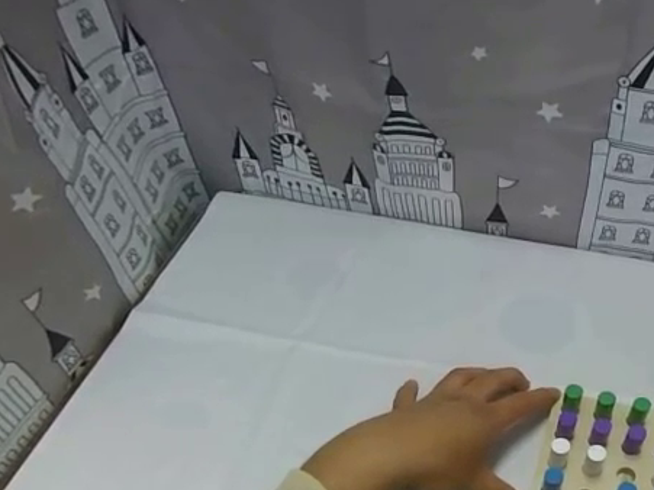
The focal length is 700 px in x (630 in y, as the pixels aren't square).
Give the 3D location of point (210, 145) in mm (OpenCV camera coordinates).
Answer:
(-107, -105, 780)

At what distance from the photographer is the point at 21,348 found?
0.58 meters

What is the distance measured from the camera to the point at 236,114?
0.74 meters

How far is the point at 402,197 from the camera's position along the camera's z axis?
709 millimetres

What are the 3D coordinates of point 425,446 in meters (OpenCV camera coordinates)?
(0.057, 0.137, 0.420)

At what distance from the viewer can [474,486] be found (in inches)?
17.43

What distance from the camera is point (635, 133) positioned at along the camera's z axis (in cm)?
56.1

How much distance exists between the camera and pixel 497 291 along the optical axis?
0.63m

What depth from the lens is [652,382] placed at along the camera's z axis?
52.7 cm

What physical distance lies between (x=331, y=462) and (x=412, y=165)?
35.0cm

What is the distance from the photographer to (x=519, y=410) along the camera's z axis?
19.16 inches

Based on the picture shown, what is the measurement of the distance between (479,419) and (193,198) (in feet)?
1.51

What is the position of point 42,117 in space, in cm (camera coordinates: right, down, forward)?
(-18.5, -9.2, 57.7)

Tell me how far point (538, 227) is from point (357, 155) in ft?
0.60

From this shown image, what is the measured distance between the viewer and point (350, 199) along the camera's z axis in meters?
0.74

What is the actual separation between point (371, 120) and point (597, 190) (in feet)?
0.69

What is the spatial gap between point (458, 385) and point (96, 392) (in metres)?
0.30
